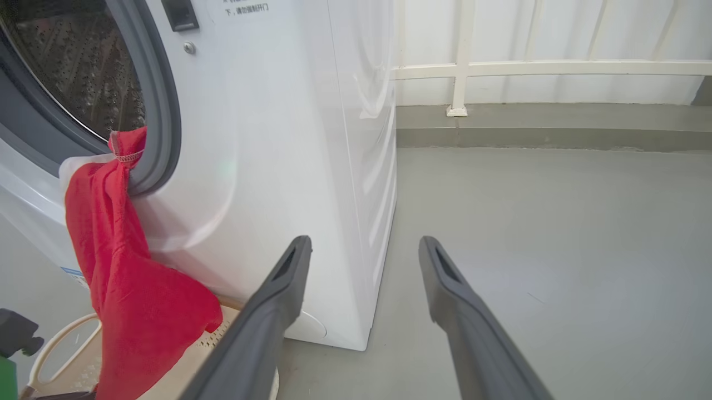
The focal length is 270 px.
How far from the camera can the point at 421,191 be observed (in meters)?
0.79

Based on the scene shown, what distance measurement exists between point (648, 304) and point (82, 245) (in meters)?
0.88

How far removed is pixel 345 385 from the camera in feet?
1.37

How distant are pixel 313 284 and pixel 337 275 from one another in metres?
0.04

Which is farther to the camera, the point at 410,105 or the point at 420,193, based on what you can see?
the point at 410,105

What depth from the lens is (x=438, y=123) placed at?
0.99 m

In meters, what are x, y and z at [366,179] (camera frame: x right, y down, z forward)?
(0.016, -0.055, 0.356)

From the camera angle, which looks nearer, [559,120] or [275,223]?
[275,223]

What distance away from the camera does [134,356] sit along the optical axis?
0.29 m

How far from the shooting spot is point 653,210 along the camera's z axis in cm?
61.8

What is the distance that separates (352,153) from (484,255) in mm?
440

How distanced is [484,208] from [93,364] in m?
0.83

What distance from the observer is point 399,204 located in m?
0.75

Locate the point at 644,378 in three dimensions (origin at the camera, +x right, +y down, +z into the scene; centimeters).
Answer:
(42.3, 22.8, 36.5)

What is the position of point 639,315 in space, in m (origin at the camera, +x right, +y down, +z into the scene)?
(0.488, 0.162, 0.437)

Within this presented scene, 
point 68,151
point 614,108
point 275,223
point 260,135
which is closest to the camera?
point 260,135

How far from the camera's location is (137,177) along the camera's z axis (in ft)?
0.98

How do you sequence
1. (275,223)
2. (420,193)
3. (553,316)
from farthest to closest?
1. (420,193)
2. (553,316)
3. (275,223)

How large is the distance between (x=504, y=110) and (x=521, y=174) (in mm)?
358

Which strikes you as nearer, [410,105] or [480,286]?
[480,286]

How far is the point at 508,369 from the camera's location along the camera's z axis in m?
0.06

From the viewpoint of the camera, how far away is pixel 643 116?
2.791ft

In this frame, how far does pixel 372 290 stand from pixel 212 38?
0.38m
